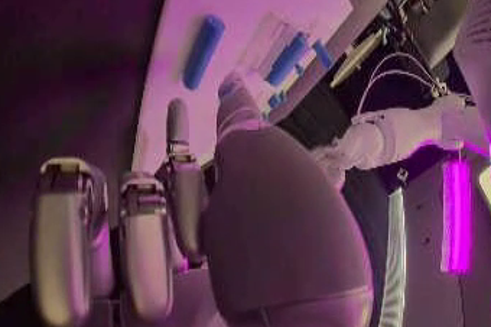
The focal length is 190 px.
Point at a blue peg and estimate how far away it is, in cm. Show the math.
Location: (204, 49)
Edges: (186, 85), (216, 18)
Apparent size = √((216 - 186)² + (85 - 18)²) = 73 px
Actual size ≈ 4.8 cm
Depth = focal length × actual size / apparent size = 190 × 4.8 / 73 = 12.5 cm
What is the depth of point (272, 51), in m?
0.194
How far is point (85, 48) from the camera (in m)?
0.084
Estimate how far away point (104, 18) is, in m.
0.080
